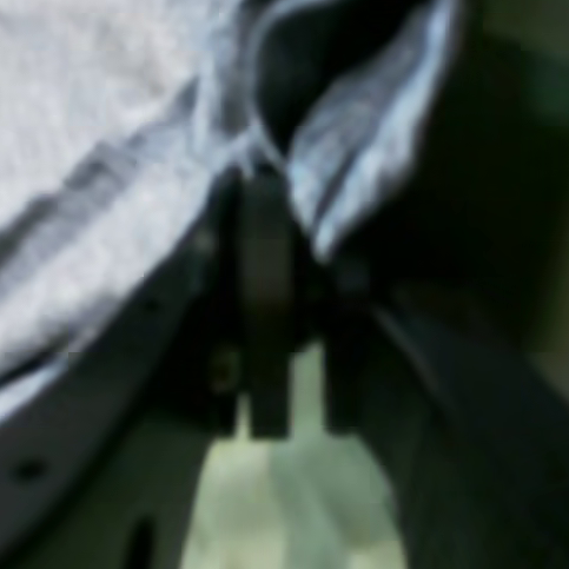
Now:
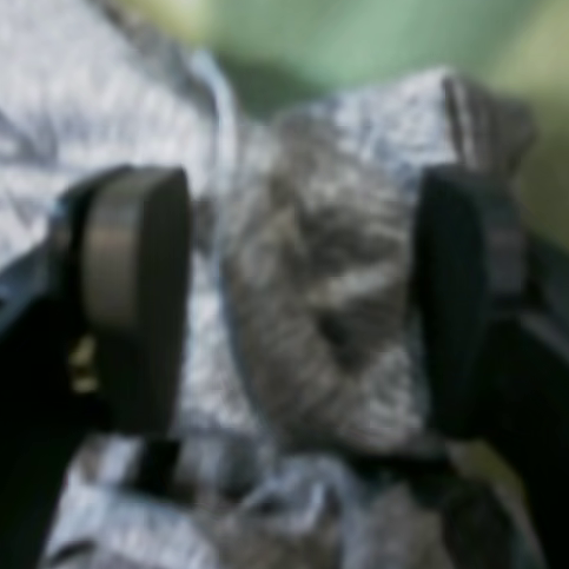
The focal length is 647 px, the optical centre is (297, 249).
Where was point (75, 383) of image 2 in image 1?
on the gripper
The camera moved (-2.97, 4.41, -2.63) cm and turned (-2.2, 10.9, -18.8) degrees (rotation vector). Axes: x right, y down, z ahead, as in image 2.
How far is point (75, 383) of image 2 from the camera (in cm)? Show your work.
In image 1: it moves with the camera, so can't triangulate
Estimated depth ≈ 8.7 cm
